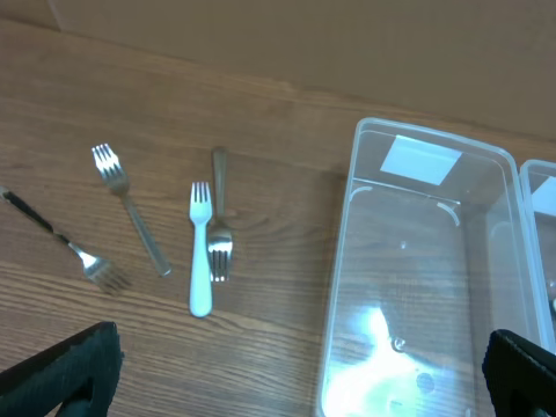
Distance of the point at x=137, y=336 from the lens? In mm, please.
370 mm
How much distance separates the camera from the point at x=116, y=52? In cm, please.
59.3 cm
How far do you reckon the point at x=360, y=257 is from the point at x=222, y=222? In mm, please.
166 mm
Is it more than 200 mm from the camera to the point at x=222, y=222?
yes
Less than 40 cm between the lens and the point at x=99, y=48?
no
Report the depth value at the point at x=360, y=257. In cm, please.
43.5 cm
